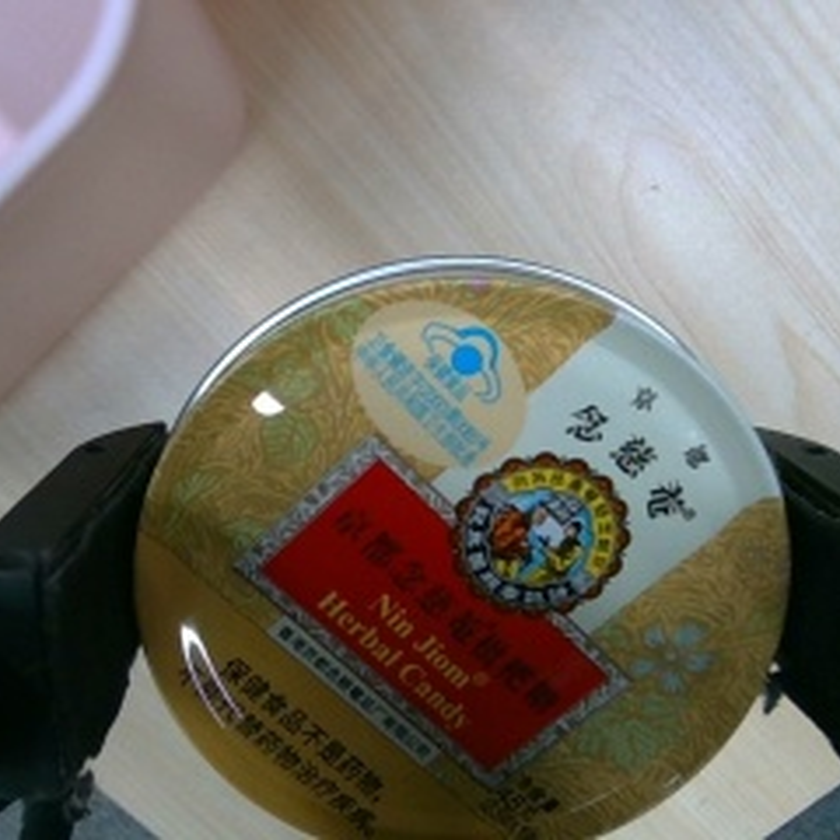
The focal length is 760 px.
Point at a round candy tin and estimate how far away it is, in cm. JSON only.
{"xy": [463, 533], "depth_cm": 6.7}
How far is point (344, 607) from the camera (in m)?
0.069
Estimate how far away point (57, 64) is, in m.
0.194
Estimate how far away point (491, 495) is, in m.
0.066
